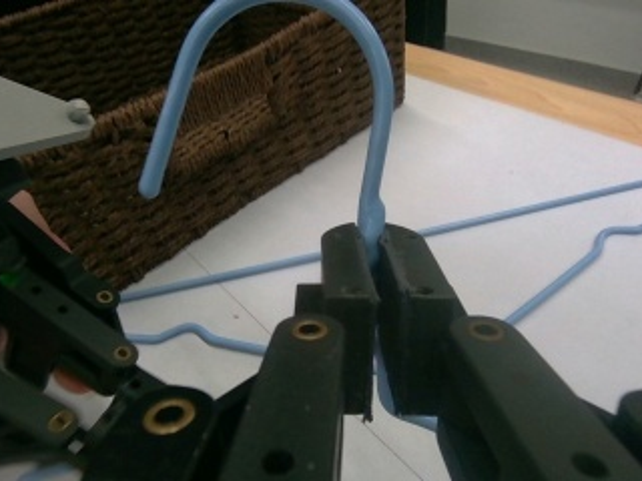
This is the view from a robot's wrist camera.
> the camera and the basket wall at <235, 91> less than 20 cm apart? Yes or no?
No.
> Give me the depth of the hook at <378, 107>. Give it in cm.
I'd estimate 11.6 cm.
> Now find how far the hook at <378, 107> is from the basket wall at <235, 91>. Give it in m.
Roughly 0.191 m.
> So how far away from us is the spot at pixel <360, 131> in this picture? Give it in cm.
Its depth is about 39.0 cm.
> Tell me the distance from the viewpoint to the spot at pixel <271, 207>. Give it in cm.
The depth is 34.1 cm.
